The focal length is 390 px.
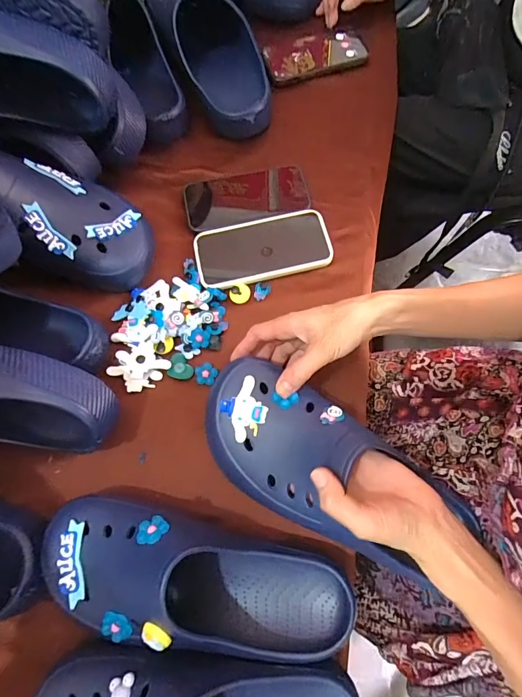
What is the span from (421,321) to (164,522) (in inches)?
11.55

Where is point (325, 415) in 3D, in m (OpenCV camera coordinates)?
(0.058, 0.059, 0.340)

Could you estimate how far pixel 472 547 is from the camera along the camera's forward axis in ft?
0.982

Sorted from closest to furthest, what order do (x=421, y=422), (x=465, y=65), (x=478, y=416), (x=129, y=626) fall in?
(x=129, y=626)
(x=478, y=416)
(x=421, y=422)
(x=465, y=65)

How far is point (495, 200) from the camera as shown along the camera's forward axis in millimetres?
736

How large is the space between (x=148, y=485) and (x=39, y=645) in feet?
0.556

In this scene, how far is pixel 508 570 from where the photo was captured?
11.05 inches

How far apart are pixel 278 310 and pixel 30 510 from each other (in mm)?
340

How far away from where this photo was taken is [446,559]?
0.944 feet

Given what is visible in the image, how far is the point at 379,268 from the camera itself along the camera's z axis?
3.926 ft

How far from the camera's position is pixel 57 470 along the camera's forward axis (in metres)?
0.434

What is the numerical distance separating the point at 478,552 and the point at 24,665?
421 mm

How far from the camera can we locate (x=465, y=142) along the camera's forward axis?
26.38 inches

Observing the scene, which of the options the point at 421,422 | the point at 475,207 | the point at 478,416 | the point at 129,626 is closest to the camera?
the point at 129,626

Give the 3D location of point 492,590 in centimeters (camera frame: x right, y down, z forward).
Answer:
(17.7, 18.4, 28.7)

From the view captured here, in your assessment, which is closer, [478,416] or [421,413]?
[478,416]

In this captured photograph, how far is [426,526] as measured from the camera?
290mm

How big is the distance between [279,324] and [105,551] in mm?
248

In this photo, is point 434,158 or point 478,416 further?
point 434,158

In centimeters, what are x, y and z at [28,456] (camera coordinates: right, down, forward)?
(-25.1, 11.7, 44.9)

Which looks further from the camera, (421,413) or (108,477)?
(421,413)

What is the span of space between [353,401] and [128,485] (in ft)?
0.841

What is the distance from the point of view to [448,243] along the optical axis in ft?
2.823
